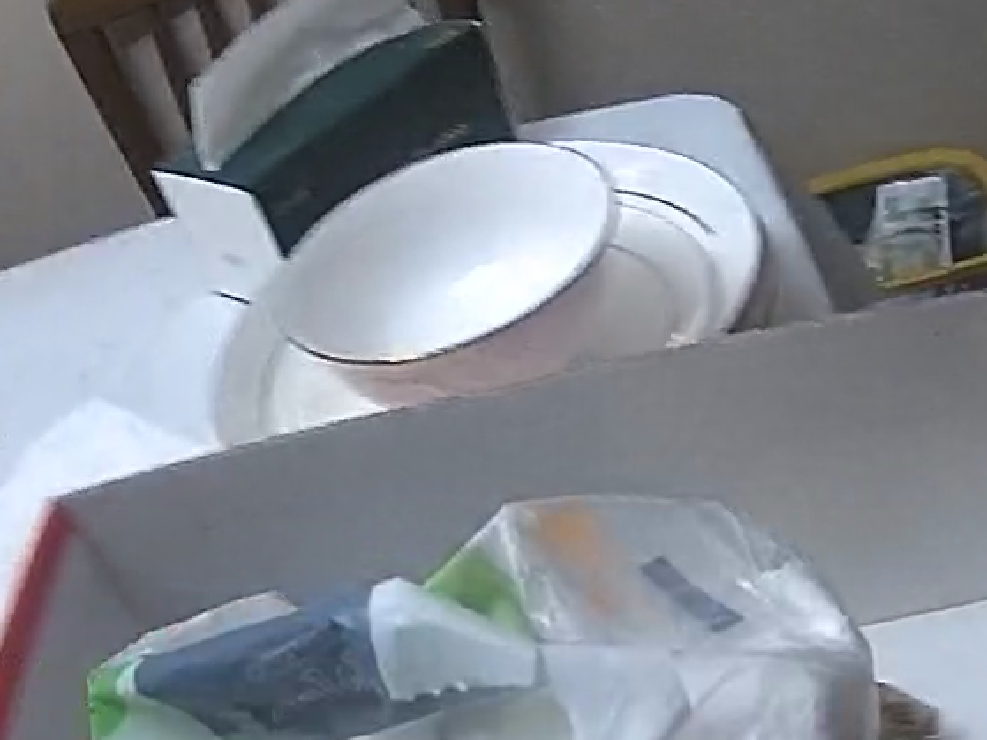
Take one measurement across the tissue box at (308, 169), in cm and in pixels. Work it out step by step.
Real size ≈ 16.0 cm
Edges: (192, 234), (492, 69)
Size in pixels = √((492 − 192)² + (234 − 69)²) = 342 px
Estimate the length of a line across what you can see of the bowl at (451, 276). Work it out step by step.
Real size ≈ 11.4 cm
Edges: (262, 299), (604, 248)
Size in pixels = √((604 − 262)² + (299 − 248)²) = 346 px
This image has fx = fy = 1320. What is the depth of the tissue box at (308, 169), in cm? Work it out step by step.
Distance from the camera = focal length × real size ÷ size in pixels = 1320 × 16.0 ÷ 342 = 61.8 cm
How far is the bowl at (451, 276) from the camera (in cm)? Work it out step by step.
Distance from the camera = focal length × real size ÷ size in pixels = 1320 × 11.4 ÷ 346 = 43.5 cm
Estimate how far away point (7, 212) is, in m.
1.36
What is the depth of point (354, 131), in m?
0.55
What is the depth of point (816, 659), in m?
0.13
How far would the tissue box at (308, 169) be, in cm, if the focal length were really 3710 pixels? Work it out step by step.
Distance from the camera = focal length × real size ÷ size in pixels = 3710 × 16.0 ÷ 342 = 173.6 cm
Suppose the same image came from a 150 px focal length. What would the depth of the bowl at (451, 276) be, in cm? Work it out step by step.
Distance from the camera = focal length × real size ÷ size in pixels = 150 × 11.4 ÷ 346 = 4.9 cm
